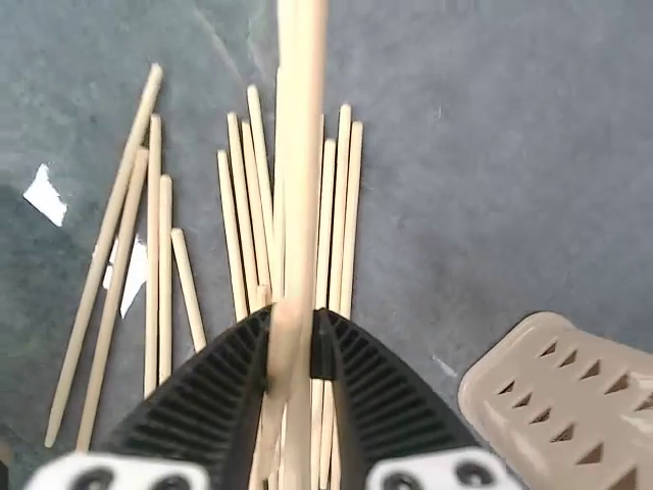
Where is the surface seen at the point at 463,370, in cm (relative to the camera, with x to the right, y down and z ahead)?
(6.6, 6.4, 23.9)

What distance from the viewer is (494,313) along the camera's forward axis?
9.35 inches

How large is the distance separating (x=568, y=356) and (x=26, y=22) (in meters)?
0.296

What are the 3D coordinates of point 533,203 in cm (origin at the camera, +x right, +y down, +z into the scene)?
(10.1, -2.1, 23.6)

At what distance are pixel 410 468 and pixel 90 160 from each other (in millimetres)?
214

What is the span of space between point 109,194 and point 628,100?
26.5 cm

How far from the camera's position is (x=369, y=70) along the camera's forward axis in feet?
0.752

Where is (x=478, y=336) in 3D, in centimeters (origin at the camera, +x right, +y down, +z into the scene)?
(7.3, 4.7, 23.8)

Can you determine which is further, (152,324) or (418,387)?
(152,324)

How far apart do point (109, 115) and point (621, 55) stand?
0.848ft

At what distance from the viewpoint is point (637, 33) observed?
0.771ft

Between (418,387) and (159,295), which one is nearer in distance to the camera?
(418,387)

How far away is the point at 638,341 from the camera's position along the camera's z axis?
24.1cm

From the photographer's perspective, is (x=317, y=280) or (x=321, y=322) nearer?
(x=321, y=322)

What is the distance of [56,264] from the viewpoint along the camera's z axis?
227mm

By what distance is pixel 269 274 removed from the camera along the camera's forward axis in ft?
0.761

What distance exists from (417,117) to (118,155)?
0.149 metres

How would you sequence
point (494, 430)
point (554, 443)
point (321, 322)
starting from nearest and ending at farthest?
point (321, 322)
point (554, 443)
point (494, 430)

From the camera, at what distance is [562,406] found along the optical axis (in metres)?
0.178

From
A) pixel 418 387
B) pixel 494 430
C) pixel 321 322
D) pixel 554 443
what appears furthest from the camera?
pixel 494 430

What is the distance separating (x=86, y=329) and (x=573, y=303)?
24.6cm

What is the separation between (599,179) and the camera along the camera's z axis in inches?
9.32

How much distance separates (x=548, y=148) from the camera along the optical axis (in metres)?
0.235
